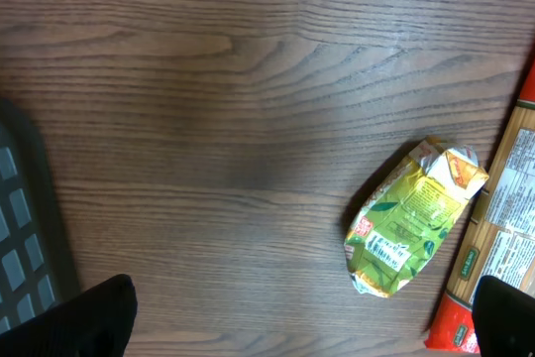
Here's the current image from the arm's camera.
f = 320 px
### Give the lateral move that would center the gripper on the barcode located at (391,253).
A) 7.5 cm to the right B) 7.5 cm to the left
A)

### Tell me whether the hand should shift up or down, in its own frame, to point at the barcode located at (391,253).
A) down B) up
A)

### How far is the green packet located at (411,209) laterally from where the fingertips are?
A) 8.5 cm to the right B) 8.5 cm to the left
A)

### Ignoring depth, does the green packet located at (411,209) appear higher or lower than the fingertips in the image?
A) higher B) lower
A)

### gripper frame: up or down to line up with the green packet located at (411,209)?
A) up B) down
B)

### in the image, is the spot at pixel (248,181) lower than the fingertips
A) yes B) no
B)

